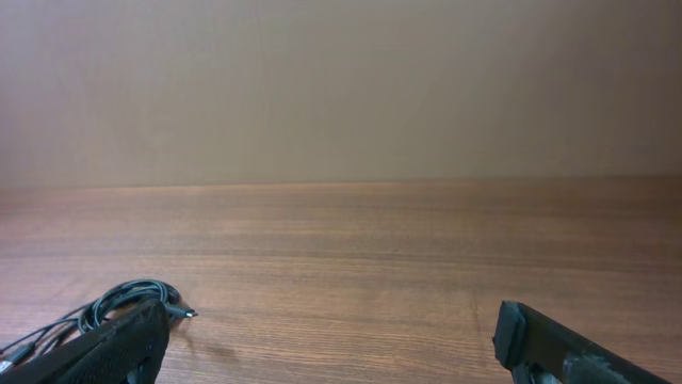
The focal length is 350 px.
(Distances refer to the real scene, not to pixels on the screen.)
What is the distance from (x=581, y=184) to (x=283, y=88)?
510mm

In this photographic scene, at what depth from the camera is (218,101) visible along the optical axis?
609 mm

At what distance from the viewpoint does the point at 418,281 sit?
0.38 metres

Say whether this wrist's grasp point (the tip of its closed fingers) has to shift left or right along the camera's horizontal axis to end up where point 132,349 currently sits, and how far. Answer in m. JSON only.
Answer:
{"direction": "left", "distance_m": 0.047}

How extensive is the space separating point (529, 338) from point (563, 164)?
1.967 feet

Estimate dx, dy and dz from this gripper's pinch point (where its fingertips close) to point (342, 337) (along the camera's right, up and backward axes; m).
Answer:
(0.005, -0.101, -0.224)

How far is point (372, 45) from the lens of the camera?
53.2cm

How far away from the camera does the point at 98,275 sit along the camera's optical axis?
0.44 m

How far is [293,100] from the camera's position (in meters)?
0.59

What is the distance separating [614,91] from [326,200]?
18.44 inches

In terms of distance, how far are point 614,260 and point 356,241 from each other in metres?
0.29

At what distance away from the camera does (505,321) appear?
0.311 feet

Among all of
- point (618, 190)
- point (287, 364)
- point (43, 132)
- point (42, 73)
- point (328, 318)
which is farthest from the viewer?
point (43, 132)

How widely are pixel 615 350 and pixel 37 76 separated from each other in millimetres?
927

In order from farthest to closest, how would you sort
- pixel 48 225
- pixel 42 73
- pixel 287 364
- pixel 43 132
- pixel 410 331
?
pixel 43 132
pixel 42 73
pixel 48 225
pixel 410 331
pixel 287 364

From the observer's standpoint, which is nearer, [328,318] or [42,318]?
[328,318]

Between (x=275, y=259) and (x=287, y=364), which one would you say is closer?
(x=287, y=364)

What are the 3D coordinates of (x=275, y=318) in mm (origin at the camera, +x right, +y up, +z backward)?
(-63, -128, -347)

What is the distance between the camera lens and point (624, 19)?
472 millimetres

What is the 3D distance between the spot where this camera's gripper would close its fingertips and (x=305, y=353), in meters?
0.24

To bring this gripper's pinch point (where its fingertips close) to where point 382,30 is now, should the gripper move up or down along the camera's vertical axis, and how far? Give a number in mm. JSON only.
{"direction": "up", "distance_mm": 278}

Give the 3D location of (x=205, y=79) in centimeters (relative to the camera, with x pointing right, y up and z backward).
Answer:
(-22.9, 19.3, -59.5)

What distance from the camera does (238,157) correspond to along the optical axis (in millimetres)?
654

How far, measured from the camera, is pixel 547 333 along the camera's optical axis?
7.6 centimetres

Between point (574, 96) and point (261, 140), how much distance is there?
0.52 metres

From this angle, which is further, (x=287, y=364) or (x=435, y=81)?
(x=435, y=81)

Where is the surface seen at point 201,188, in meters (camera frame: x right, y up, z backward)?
(-0.266, 0.006, -0.675)
